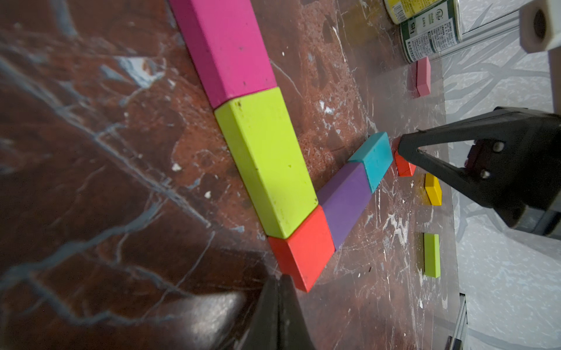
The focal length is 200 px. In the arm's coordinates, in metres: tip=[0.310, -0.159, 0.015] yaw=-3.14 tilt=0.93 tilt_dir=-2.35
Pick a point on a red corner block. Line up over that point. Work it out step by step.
Red corner block: pixel (303, 248)
Going straight down, the gripper lands at: (271, 282)
Offset right in the picture ≈ 0.007 m
Offset up in the picture ≈ 0.017 m
Picture right, in the arm's axes = (cos(yaw), sin(yaw)) = (cos(-3.14), sin(-3.14)) = (-1.000, -0.002)
Picture up, in the arm's axes = (-sin(yaw), cos(yaw)) = (0.002, -1.000)
Move = offset right × picture right + offset up × picture up = 0.007 × (-1.000, -0.002) + 0.017 × (0.002, -1.000) = (-0.007, -0.017) m
Goal = tip + move = (0.310, -0.159) + (-0.007, -0.017) = (0.303, -0.176) m
Length of the move = √((-0.007)² + (-0.017)²) = 0.018 m
Lined up to begin with (within 0.02 m)? 0.018 < 0.02, so yes
